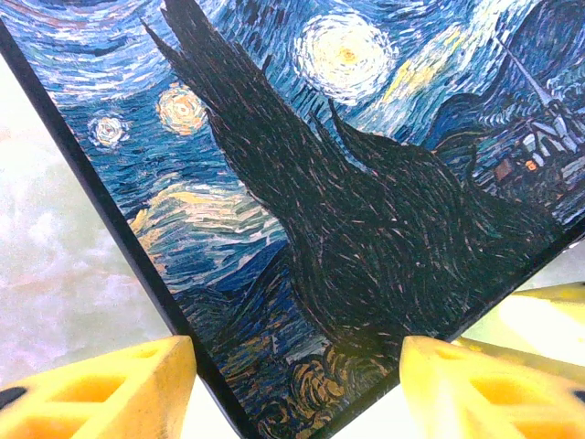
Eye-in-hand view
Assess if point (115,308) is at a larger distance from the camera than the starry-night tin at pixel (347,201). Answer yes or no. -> yes
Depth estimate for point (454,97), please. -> 11.4 centimetres
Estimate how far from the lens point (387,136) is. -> 10.9 centimetres
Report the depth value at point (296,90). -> 10.6 centimetres
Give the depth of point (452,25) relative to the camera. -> 11.7 centimetres
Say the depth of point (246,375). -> 9.6 centimetres
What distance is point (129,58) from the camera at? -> 10.0 centimetres
